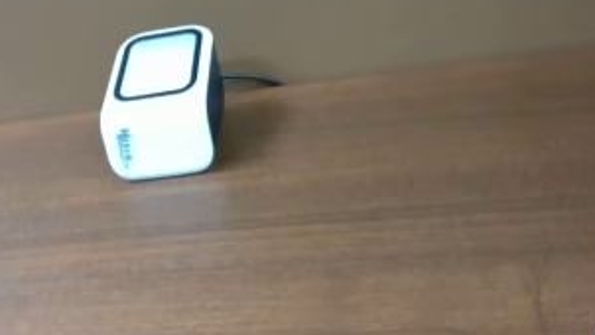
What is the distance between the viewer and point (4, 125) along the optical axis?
0.678m

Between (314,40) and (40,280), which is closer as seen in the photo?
(40,280)

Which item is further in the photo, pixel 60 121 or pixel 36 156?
pixel 60 121

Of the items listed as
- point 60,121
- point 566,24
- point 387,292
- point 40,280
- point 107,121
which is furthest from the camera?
point 60,121

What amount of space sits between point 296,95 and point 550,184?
0.853 feet

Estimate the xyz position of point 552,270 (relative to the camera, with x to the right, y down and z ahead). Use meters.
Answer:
(0.138, 0.055, 0.356)

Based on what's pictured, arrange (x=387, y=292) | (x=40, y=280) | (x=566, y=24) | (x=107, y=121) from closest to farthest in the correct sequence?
(x=387, y=292)
(x=40, y=280)
(x=107, y=121)
(x=566, y=24)

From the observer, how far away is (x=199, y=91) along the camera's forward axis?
499mm

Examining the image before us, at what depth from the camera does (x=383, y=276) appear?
1.236ft

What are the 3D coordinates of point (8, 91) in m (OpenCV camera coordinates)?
(-0.306, -0.081, 0.665)

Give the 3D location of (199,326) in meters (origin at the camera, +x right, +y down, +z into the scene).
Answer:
(-0.055, 0.089, 0.369)

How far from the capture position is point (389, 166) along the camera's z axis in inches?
18.62

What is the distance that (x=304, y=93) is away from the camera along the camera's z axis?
1.989ft

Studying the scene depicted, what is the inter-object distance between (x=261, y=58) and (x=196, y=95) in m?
0.139

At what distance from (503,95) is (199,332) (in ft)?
1.045

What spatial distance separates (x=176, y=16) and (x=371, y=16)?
18.6cm

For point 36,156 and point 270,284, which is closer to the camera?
point 270,284

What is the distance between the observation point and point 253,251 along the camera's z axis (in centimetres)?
41.8

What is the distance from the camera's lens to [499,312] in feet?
1.111

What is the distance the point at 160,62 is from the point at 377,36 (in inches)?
8.01

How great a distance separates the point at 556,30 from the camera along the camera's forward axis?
575 millimetres

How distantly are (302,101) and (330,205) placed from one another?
171 mm

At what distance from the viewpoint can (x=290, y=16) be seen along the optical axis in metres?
0.592
